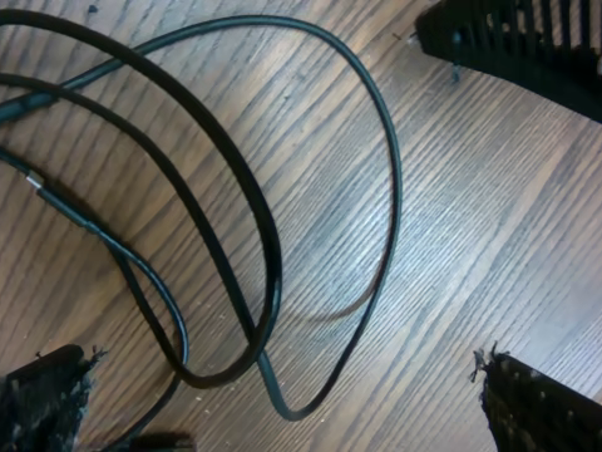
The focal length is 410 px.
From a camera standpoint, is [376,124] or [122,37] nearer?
[122,37]

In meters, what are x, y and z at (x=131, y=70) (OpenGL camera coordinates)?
(-0.073, 0.066, -0.172)

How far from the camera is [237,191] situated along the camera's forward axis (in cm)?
19.9

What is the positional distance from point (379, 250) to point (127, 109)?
0.146m

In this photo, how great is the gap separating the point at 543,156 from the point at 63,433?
255mm

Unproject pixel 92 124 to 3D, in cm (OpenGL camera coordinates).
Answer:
(-9.1, 4.4, -17.5)

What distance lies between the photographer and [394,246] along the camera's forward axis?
8.85 inches

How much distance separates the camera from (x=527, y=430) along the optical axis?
0.266ft

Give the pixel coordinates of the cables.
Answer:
(270, 271)

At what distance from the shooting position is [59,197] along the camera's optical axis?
18.0 cm

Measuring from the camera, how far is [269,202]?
0.672 feet

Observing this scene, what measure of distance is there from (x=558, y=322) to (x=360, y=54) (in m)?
0.224

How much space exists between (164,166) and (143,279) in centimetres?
5.9

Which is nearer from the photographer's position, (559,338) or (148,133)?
(148,133)

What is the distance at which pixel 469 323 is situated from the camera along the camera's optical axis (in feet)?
0.855

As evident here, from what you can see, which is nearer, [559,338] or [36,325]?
[36,325]

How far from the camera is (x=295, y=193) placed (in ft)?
0.677

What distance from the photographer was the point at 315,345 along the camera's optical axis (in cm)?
23.9
